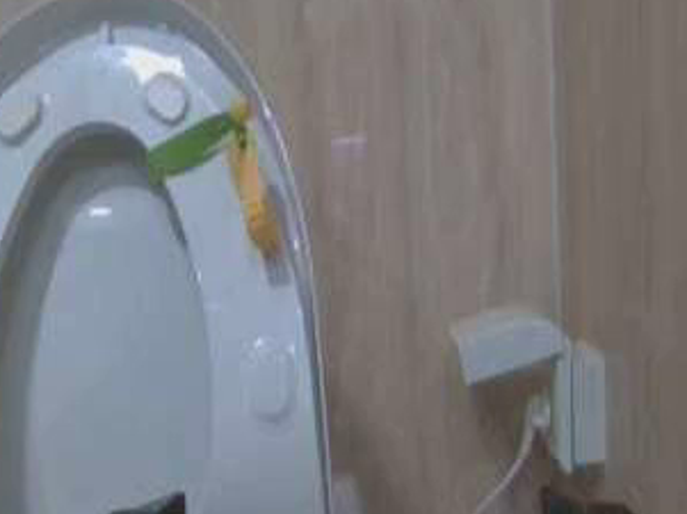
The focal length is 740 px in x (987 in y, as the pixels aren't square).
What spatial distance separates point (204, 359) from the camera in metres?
0.637

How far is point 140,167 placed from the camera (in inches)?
26.08

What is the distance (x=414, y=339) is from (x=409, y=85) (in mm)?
221

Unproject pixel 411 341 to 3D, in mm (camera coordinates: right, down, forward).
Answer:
(79, 73, 864)

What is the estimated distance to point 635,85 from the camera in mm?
677

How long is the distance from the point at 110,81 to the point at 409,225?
363mm

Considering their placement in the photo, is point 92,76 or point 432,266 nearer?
point 92,76

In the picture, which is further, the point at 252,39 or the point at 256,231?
the point at 252,39

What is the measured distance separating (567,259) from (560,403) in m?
0.137

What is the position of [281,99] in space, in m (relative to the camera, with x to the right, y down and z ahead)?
(-0.073, -0.139, 0.875)

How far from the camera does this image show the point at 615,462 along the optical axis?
0.762 meters

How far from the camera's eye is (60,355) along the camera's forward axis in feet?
2.086

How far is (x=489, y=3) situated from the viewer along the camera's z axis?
0.867m

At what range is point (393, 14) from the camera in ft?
2.865

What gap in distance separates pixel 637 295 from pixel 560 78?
0.879 feet

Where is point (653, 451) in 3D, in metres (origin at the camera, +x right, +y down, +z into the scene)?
(0.281, 0.132, 0.669)

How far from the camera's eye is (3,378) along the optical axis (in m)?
0.605

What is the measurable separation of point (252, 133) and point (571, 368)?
0.394 meters

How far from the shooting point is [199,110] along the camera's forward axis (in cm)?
64.0

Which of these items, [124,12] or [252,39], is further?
[252,39]

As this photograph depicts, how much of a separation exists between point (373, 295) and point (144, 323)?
0.307 m
